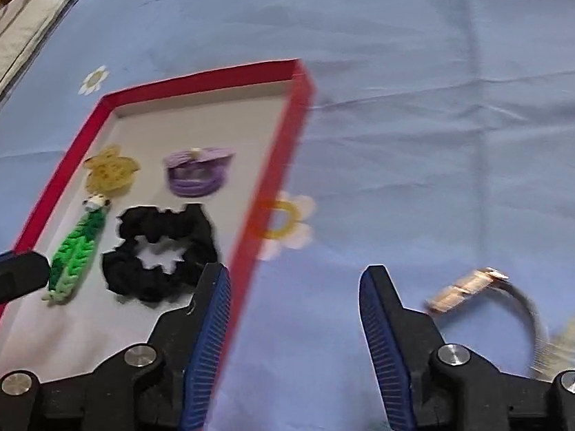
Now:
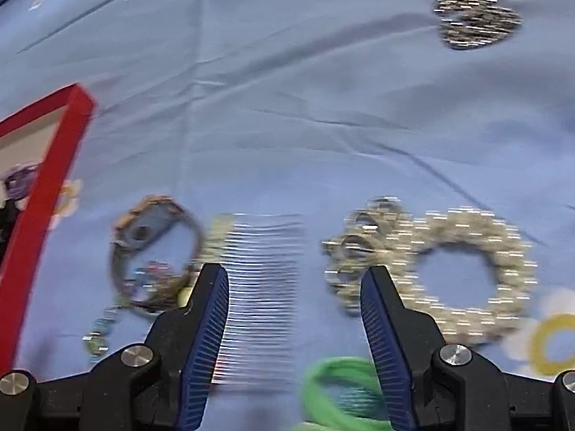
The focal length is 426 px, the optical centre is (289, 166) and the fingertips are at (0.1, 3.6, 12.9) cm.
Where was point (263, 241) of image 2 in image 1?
out of view
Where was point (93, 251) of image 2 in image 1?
[342, 311]
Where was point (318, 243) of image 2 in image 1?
out of view
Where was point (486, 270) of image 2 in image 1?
out of view
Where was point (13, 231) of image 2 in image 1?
[220, 258]
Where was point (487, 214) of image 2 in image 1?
out of view
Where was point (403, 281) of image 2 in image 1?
out of view
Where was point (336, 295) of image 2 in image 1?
out of view
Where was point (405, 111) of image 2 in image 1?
out of view
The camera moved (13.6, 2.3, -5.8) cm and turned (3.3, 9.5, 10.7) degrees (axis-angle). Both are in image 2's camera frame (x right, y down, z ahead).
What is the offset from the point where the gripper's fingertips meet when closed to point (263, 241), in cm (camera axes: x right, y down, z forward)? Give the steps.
In image 1: out of view, so can't triangulate
Estimated depth ≈ 20.1 cm
Right of the camera = (x − centre x) × depth ÷ focal length = (263 − 289) × 20.1 ÷ 426 = -1.2 cm
Down from the camera = (y − centre y) × depth ÷ focal length = (241 − 166) × 20.1 ÷ 426 = 3.5 cm
Offset = (right, down, depth) − fingertips = (-1.2, 3.5, 20.1) − (0.1, 3.6, 12.9) = (-1.3, -0.1, 7.2) cm
Is that point where the fingertips would close? no
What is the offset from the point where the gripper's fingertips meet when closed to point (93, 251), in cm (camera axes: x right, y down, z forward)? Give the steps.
In image 1: (342, 311)
Lens distortion: too large to triangulate
Estimated depth ≈ 24.7 cm
Right of the camera ≈ -12.5 cm
Down from the camera ≈ 5.4 cm
Offset = (right, down, depth) − fingertips = (-12.5, 5.4, 24.7) − (0.1, 3.6, 12.9) = (-12.6, 1.8, 11.8) cm
Is that point where the fingertips would close? no
